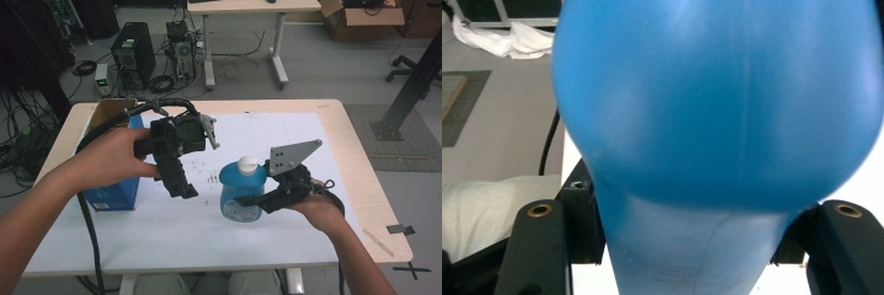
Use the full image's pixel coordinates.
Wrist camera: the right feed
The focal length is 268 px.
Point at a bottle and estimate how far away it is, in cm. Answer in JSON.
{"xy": [717, 123], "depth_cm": 4.1}
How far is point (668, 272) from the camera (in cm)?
7.2
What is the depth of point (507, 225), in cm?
41.5
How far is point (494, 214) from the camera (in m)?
0.41
